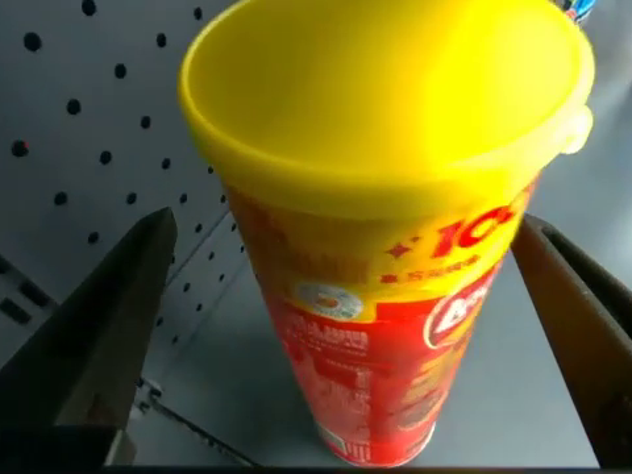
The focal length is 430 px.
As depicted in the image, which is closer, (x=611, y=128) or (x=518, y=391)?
(x=518, y=391)

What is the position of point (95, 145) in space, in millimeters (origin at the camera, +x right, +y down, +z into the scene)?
(-91, -37, 177)

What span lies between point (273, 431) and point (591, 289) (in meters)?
0.190

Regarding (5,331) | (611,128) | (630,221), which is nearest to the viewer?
(5,331)

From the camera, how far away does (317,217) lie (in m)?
0.070

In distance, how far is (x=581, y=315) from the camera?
0.300 ft

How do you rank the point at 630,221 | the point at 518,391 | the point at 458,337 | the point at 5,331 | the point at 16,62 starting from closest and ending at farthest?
the point at 458,337
the point at 16,62
the point at 5,331
the point at 518,391
the point at 630,221

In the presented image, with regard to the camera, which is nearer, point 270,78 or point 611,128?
point 270,78

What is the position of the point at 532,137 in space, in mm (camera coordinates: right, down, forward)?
(32, -14, 63)

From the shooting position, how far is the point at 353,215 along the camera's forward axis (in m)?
0.065

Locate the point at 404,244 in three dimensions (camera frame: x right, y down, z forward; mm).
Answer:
(15, 1, 72)

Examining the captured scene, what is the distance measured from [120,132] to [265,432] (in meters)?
0.170

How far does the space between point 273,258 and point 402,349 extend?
0.039m

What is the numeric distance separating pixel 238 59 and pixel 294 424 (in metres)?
0.208

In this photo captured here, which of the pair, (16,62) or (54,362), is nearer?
(54,362)

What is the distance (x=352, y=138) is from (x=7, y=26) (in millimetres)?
137

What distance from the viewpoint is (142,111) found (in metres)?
0.193

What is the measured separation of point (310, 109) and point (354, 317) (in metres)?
0.044

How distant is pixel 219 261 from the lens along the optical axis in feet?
0.903

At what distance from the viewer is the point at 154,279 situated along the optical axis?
4.29 inches

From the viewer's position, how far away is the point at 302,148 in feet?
0.216

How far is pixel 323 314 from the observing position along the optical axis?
9.4 centimetres

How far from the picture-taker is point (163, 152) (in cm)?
21.0
